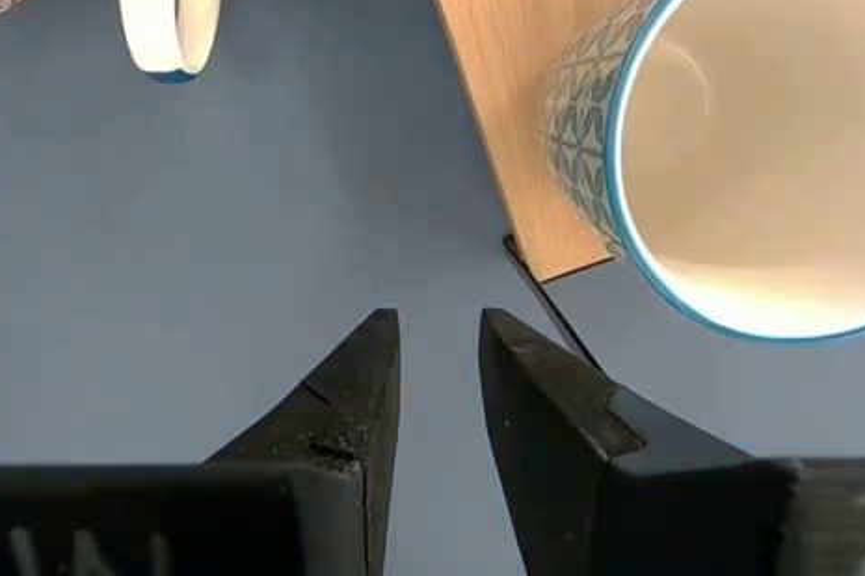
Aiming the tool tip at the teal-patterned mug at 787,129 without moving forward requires 10.3 centimeters right and 2.6 centimeters up.
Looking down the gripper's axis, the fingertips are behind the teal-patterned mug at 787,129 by 8.0 centimeters.
